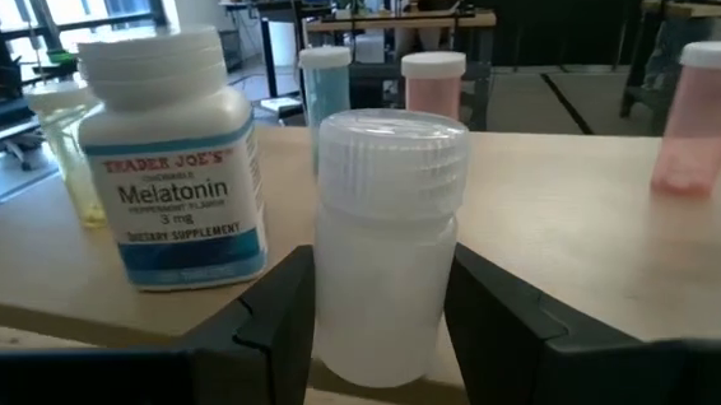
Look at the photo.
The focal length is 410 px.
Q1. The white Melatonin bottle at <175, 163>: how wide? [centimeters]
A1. ~5.0 centimeters.

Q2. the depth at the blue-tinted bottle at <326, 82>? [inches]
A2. ~8.3 inches.

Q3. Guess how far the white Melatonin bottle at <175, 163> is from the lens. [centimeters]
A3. ~12.1 centimeters.

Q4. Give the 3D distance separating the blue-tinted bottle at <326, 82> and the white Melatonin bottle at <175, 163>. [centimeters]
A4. ~10.9 centimeters.

